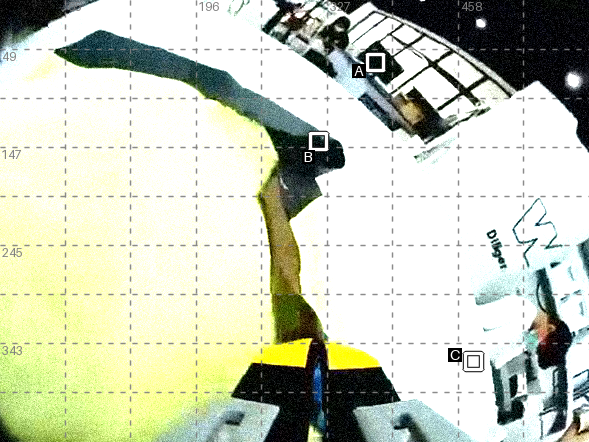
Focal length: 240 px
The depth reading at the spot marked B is 21.6cm.
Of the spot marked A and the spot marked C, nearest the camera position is the spot marked C.
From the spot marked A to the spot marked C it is 299.0cm.
